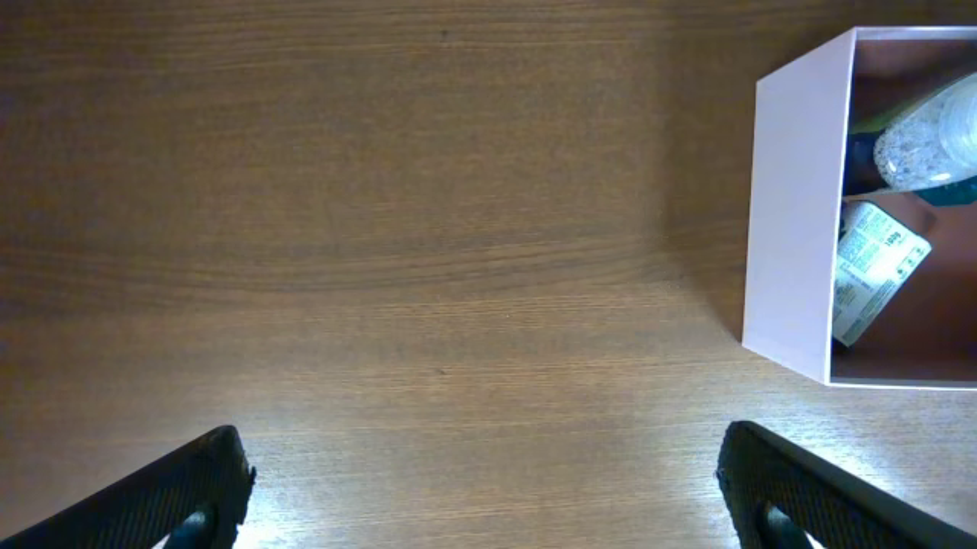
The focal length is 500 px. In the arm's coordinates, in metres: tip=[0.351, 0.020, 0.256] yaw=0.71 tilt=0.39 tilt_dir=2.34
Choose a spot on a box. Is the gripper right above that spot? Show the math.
Box: at (913, 351)
Spot straight below the gripper: (497, 299)
Gap right in the image ≈ 0.303 m
Gap up in the image ≈ -0.034 m
Image right, in the arm's axes = (cos(yaw), sin(yaw)) = (cos(0.71), sin(0.71)) = (0.758, 0.652)
Image up, in the arm's axes = (-sin(yaw), cos(yaw)) = (-0.652, 0.758)
Move = gap right * image right + gap up * image up = 0.303 * (0.758, 0.652) + (-0.034) * (-0.652, 0.758) = (0.252, 0.172) m
Goal = tip + move = (0.351, 0.020) + (0.252, 0.172) = (0.603, 0.192) m
Distance to move = sqrt(0.252^2 + 0.172^2) = 0.305 m
Lined up (within 0.02 m)? 0.305 >= 0.02, so no
